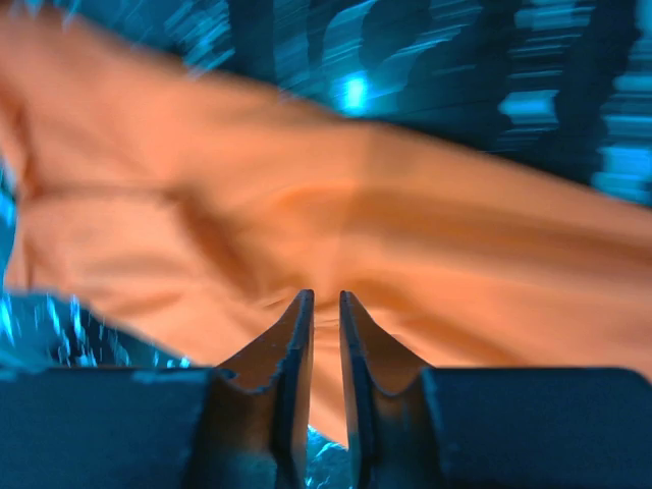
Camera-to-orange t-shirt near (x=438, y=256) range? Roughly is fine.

Approx. 18 centimetres

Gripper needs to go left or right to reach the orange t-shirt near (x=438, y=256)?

Right

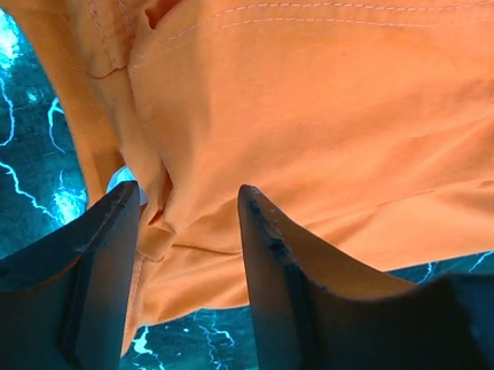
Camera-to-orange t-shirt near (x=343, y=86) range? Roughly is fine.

Approx. 18 centimetres

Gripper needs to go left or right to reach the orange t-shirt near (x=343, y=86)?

Right

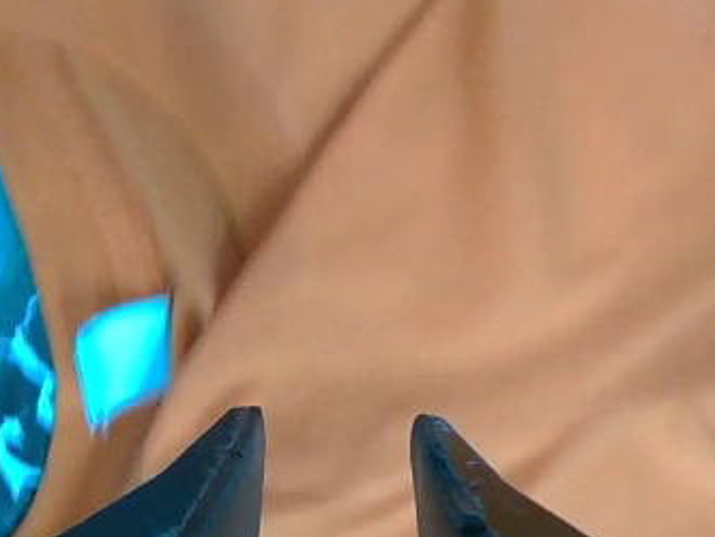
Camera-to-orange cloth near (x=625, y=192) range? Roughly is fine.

Approx. 23 centimetres

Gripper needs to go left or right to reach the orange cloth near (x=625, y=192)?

Right

